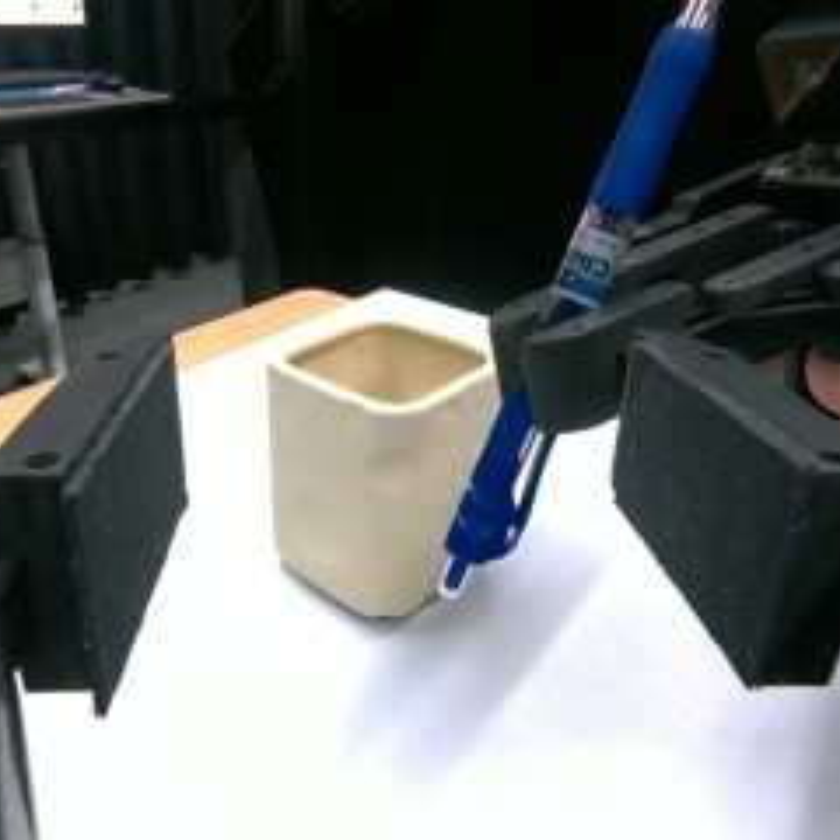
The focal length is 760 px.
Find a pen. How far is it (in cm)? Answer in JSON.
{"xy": [631, 166], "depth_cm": 16.1}
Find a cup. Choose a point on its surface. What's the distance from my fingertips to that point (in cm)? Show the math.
Where the fingertips would meet: pixel (383, 387), depth ≈ 10.8 cm
Cup: pixel (376, 463), depth ≈ 28.9 cm
Forward = object depth − fingertip depth = 28.9 − 10.8 = 18.1 cm
Right of the fingertips ≈ 0.5 cm
Down from the fingertips ≈ 2.1 cm
Straight-line distance = √(forward² + right² + down²) = √(18.1² + 0.5² + 2.1²) = 18.2 cm
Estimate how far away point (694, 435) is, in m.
0.09
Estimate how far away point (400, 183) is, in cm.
131.9
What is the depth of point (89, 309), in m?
2.38
